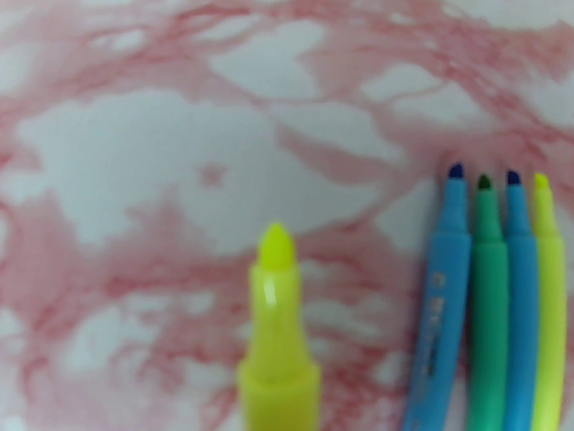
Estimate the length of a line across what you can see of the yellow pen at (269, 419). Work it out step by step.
Real size ≈ 1.3 cm
Opposite edges: (244, 419), (317, 419)
Apparent size = 317 - 244 = 73 px
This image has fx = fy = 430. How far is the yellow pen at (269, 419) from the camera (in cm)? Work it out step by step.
Distance = focal length * real size / apparent size = 430 * 1.3 / 73 = 7.7 cm
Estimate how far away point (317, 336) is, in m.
0.140
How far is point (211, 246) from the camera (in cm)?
13.6
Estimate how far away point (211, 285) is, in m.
0.136
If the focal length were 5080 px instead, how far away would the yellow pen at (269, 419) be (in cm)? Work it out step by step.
Distance = focal length * real size / apparent size = 5080 * 1.3 / 73 = 90.5 cm
